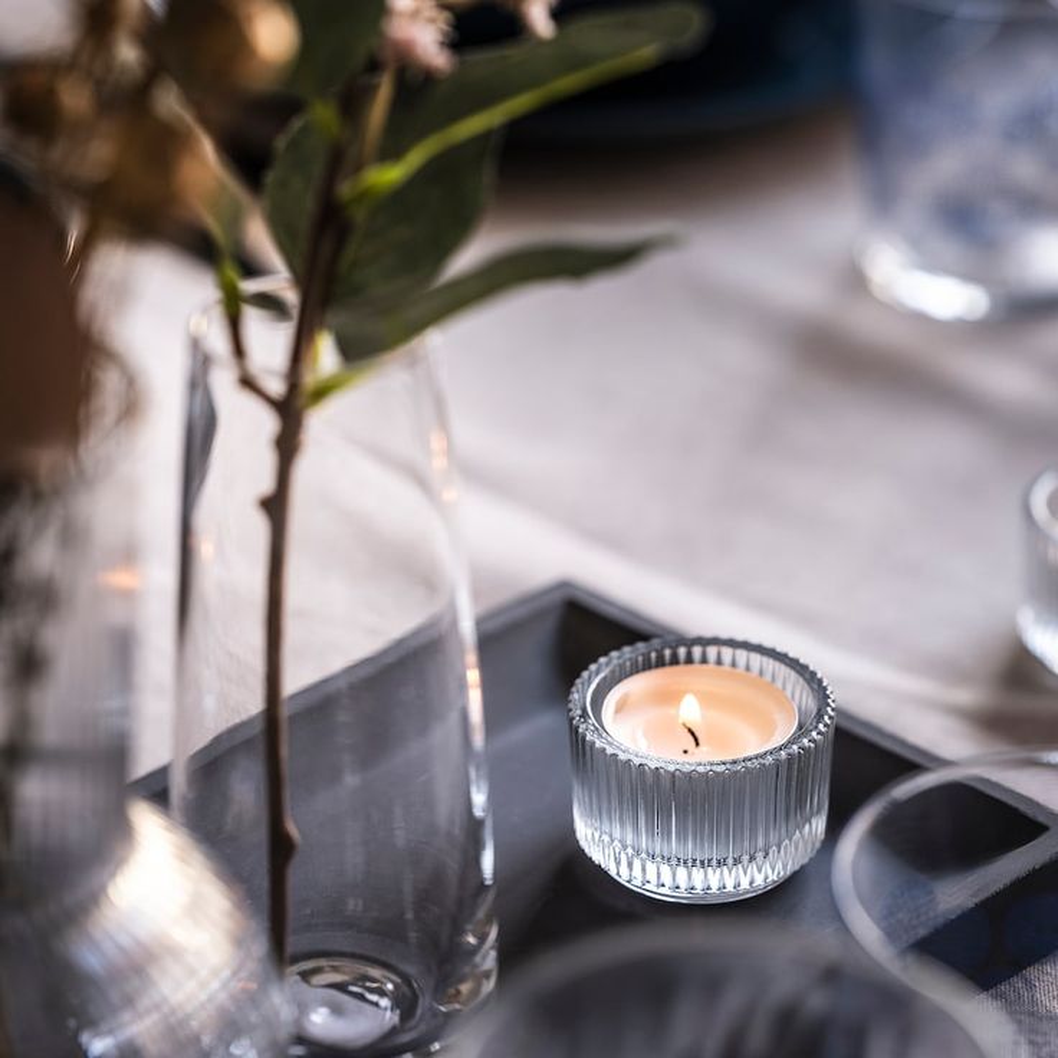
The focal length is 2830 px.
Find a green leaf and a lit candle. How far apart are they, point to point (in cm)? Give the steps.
Green leaf: pixel (466, 292), depth: about 44.6 cm
Lit candle: pixel (699, 713), depth: about 58.2 cm
Difference across the image: about 8.8 cm
Depth difference = 58.2 - 44.6 = 13.6 cm
Straight-line distance = sqrt(difference across the image^2 + depth difference^2) = sqrt(8.8^2 + 13.6^2) = 16.2 cm
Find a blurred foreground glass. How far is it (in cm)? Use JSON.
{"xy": [720, 1002], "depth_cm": 40.5}
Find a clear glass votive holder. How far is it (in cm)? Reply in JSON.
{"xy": [699, 797], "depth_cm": 55.6}
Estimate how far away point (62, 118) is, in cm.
38.8
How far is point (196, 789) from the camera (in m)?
0.501
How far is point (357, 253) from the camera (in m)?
0.466
